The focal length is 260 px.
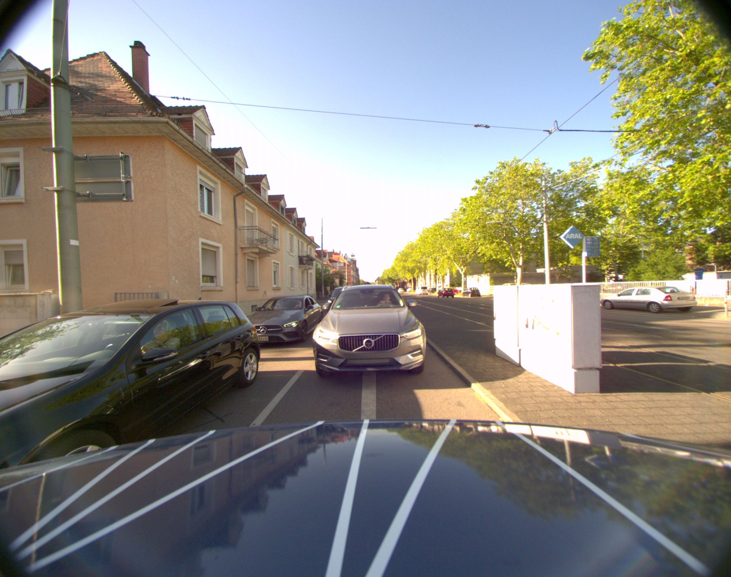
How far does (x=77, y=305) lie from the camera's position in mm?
5979

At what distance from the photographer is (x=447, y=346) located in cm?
669

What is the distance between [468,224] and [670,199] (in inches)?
566

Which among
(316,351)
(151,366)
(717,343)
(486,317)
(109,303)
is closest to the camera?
(151,366)

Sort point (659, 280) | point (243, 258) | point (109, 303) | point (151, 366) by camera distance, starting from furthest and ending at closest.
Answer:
point (659, 280) > point (243, 258) > point (109, 303) > point (151, 366)

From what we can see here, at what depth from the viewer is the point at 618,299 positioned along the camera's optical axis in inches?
617

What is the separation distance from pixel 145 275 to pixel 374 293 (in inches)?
348

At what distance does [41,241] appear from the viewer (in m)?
9.20

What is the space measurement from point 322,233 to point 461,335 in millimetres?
33591

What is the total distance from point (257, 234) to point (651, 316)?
22.6 m

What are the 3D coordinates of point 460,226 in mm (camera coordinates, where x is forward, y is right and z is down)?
(33129, 12086, -8297)

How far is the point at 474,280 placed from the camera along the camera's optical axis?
5008cm

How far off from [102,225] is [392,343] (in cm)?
1165

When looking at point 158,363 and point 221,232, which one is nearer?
point 158,363

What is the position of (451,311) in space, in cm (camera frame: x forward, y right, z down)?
(1588, 523, 123)

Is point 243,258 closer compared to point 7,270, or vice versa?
point 7,270

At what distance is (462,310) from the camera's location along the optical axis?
53.2ft

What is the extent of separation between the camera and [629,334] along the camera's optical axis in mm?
7605

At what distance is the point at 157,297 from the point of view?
29.5 feet

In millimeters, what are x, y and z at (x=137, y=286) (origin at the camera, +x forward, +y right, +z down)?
(9247, -8269, -168)

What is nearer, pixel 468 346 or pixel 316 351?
pixel 316 351

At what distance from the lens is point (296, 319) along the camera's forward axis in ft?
25.4

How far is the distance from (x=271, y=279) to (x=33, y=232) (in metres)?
11.1
